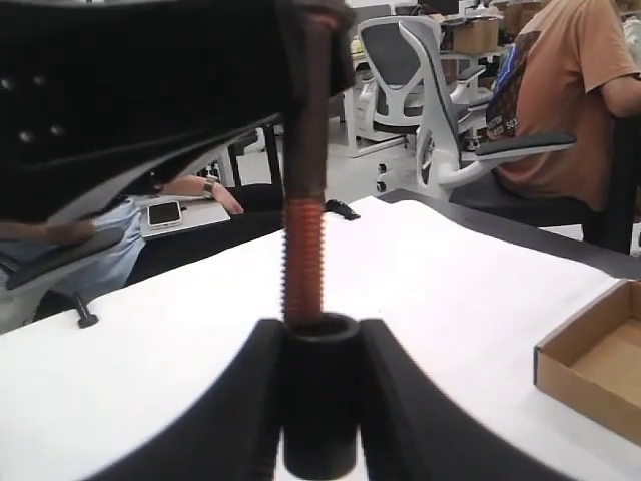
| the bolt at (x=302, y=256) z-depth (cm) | 10.8 |
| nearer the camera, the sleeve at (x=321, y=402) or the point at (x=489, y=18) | sleeve at (x=321, y=402) |
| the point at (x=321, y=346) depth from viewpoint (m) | 0.102 |
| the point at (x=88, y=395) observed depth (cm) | 46.8 |
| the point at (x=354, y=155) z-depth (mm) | 3693 |
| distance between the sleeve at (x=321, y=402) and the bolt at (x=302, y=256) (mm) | 31 |
